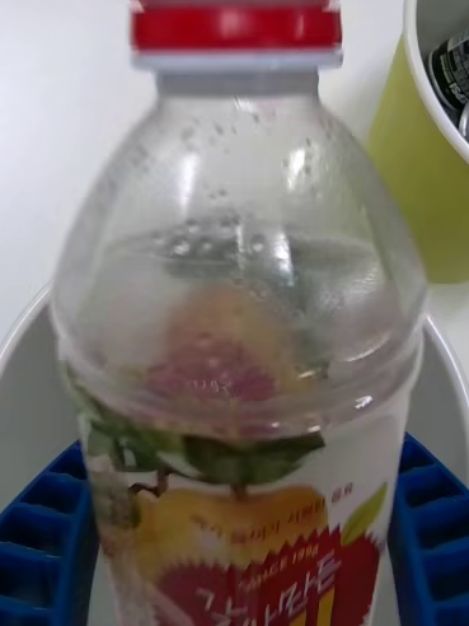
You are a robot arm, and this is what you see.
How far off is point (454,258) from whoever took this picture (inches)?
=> roughly 14.0 in
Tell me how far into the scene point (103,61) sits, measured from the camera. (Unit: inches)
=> roughly 17.8 in
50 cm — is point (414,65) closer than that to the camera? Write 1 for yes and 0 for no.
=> 1
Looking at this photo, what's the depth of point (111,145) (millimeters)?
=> roughly 439 mm
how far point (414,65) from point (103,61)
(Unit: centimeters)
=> roughly 32.7 cm
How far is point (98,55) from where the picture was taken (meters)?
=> roughly 0.452 m
